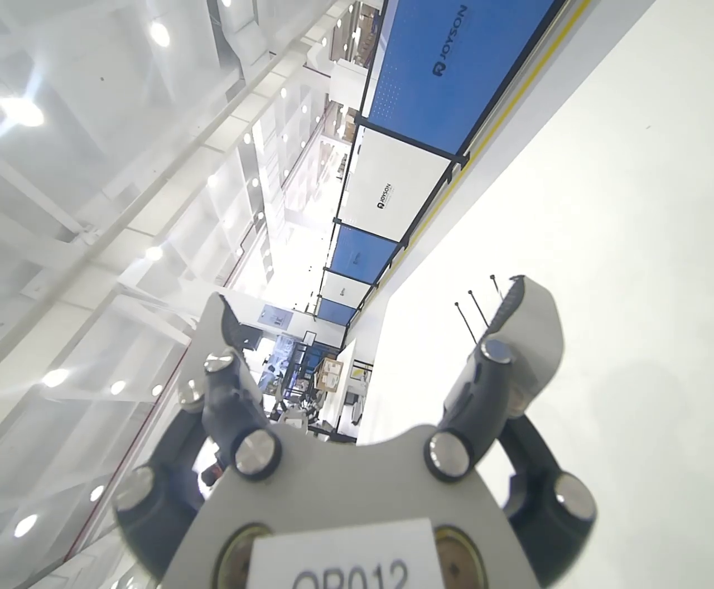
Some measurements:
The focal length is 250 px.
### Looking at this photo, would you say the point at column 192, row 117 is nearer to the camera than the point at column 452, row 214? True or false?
False

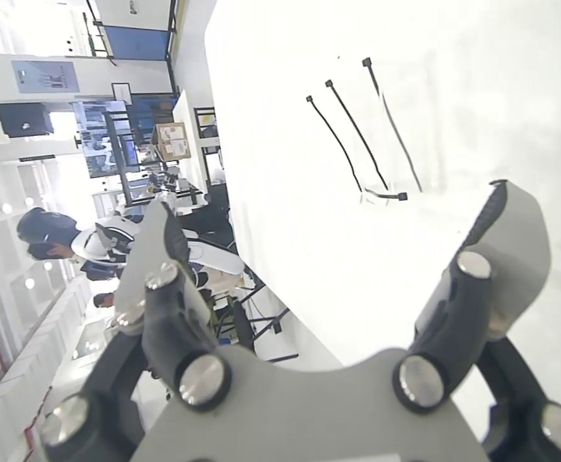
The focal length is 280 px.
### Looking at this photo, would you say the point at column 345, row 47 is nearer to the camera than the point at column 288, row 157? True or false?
True

